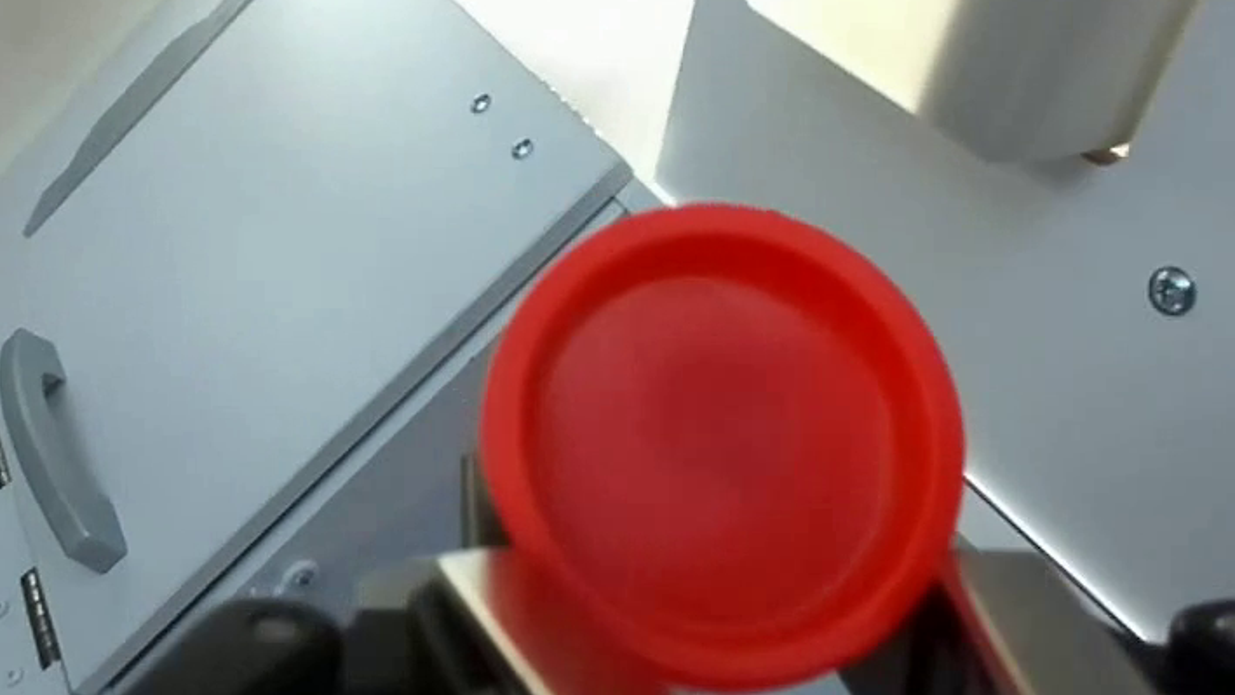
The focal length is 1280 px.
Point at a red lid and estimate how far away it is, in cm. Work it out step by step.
Location: (722, 443)
Edge pixels: (547, 274), (913, 603)
Apparent size = √((913 − 547)² + (603 − 274)²) = 492 px
True size ≈ 4.6 cm
Depth = focal length × true size ÷ apparent size = 1280 × 4.6 ÷ 492 = 12.0 cm
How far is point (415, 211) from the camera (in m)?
0.44
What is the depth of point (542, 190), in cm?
40.4
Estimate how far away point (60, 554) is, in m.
0.47
